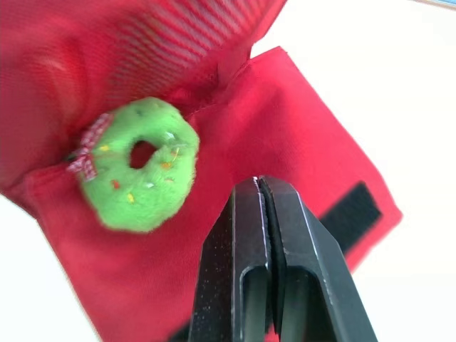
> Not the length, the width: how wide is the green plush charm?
6.0 centimeters
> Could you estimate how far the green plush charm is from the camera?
11.9 centimeters
